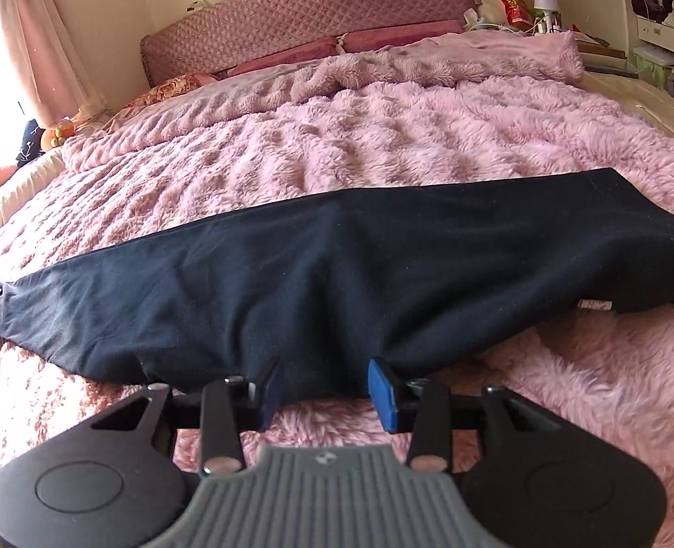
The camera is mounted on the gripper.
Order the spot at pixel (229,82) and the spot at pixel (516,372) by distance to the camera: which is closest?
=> spot at pixel (516,372)
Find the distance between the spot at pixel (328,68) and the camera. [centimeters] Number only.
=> 67.1
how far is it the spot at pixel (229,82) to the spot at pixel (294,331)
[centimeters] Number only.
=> 114.7
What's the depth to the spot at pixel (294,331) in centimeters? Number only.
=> 20.4
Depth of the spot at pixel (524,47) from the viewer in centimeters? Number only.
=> 62.1
